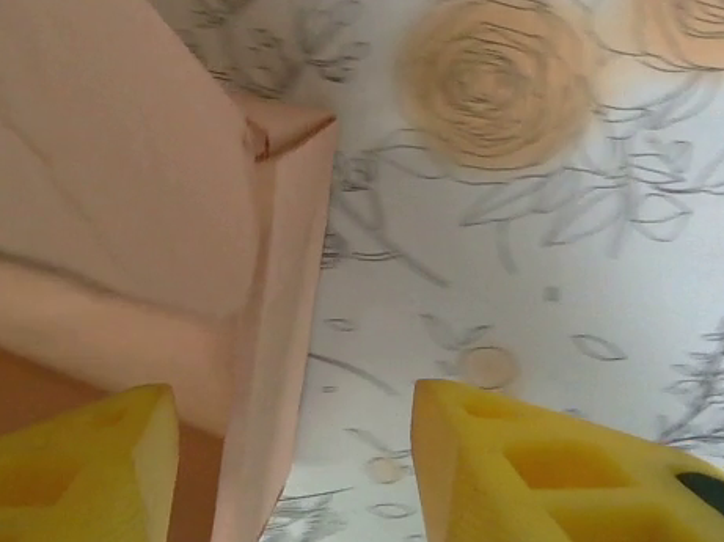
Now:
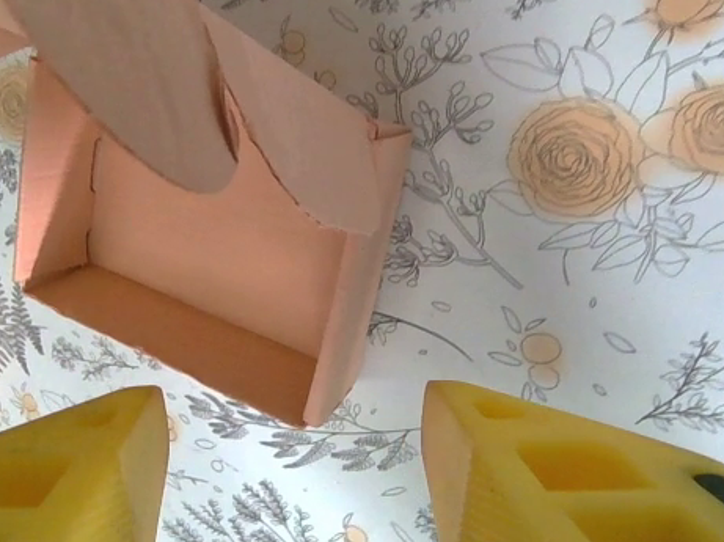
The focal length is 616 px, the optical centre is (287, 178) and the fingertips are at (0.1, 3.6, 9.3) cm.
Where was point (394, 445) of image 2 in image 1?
[317, 513]
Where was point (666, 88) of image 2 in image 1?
out of view
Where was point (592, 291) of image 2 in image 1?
[549, 277]
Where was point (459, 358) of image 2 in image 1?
[377, 393]
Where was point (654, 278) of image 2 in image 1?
[638, 247]
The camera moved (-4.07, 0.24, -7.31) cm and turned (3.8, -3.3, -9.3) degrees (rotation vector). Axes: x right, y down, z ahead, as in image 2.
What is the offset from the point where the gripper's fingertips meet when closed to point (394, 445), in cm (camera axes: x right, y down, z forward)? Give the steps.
In image 1: (317, 513)
Lens distortion: small
With the camera's turn undone = (317, 513) rotated by (-3.8, 3.3, 9.3) degrees = (294, 572)
Disparity in y = 572 - 445 = 127 px
Pixels from centre = 572 - 178 = 394 px
Depth = (focal length · move down - pixels from centre · move ahead) / disparity = (616 · 0.24 - 394 · (-7.31)) / 127 = (147.84 - (-2880.14)) / 127 = 3027.98 / 127 = 23.8 cm
Right of the camera = (x - centre x) · depth / focal length = (394 - 287) · 23.8 / 616 = 4.1 cm
Down from the camera = (y - centre y) · depth / focal length = (445 - 178) · 23.8 / 616 = 10.3 cm
Offset = (right, down, depth) - fingertips = (4.1, 10.3, 23.8) - (0.1, 3.6, 9.3) = (4.0, 6.7, 14.5) cm
Between the fingers? no
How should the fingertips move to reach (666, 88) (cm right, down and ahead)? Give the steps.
In image 1: out of view, so can't triangulate
Estimated depth ≈ 18.2 cm
Right of the camera ≈ 11.4 cm
Down from the camera ≈ -2.7 cm
Offset = (right, down, depth) - fingertips = (11.4, -2.7, 18.2) - (0.1, 3.6, 9.3) = (11.3, -6.3, 8.9) cm
Between the fingers? no
